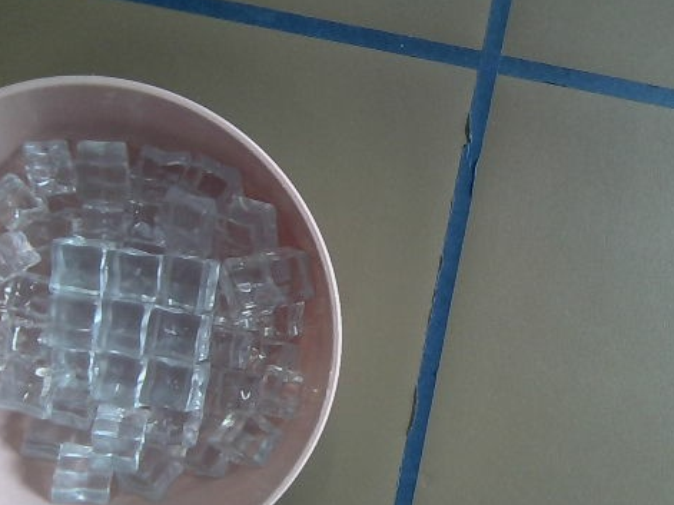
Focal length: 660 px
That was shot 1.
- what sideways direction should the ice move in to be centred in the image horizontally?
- Right.
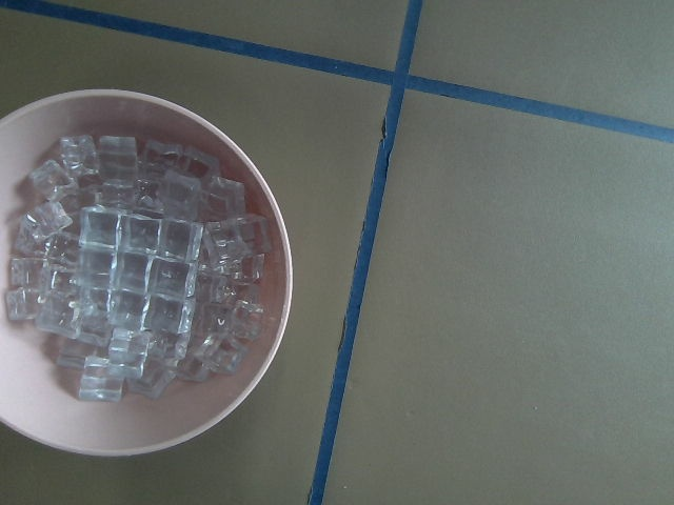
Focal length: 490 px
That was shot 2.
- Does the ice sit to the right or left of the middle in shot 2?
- Left.
